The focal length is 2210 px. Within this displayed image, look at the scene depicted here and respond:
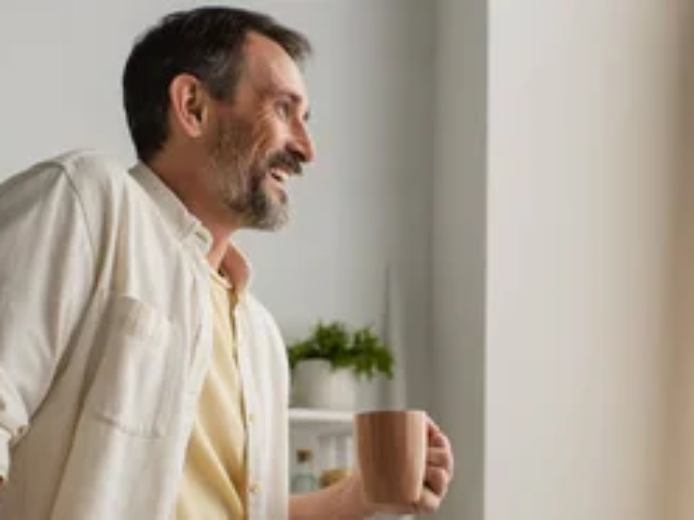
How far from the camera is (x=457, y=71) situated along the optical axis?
151 inches

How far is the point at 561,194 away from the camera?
366cm

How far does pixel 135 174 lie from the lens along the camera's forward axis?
2.23 metres

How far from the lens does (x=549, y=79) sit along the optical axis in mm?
3693

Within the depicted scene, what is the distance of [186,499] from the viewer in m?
2.06

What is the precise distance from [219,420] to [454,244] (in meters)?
1.69

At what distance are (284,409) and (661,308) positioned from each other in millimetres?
1479

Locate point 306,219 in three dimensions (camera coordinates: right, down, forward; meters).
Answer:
(-0.07, -0.07, 3.83)

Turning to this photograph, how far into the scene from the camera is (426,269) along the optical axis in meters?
3.90

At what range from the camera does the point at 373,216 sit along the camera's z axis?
12.8ft

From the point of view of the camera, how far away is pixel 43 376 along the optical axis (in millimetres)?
1917

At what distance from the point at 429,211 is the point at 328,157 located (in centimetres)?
21

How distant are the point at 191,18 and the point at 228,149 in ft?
0.53

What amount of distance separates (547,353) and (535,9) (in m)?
0.58

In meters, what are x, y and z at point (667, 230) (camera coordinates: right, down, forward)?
(0.54, -0.05, 3.71)

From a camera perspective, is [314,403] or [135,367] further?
[314,403]

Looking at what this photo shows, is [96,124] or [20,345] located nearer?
[20,345]

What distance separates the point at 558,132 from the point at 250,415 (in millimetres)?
1639

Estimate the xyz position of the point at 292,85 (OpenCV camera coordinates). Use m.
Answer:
(-0.06, -0.18, 2.30)

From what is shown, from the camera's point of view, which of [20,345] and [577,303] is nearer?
[20,345]

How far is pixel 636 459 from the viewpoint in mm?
3618
